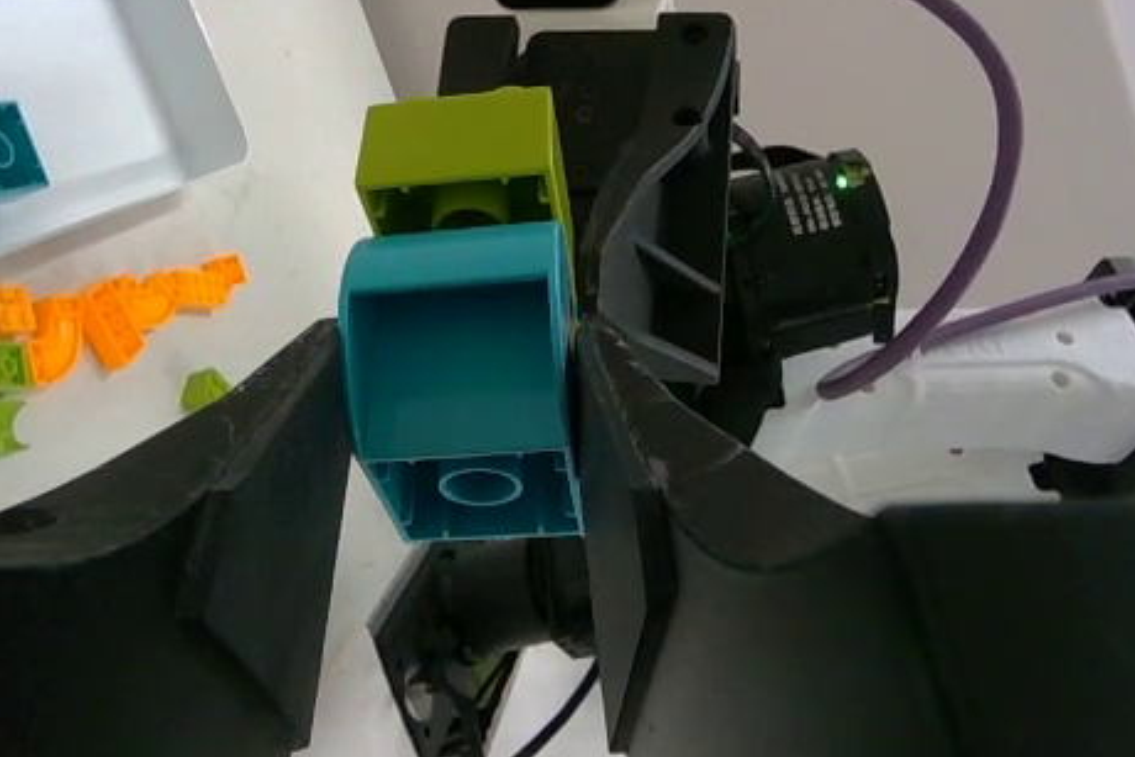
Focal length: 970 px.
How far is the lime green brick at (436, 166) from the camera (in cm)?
15.8
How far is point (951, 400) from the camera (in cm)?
40.0
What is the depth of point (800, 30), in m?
0.76
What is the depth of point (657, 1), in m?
0.31
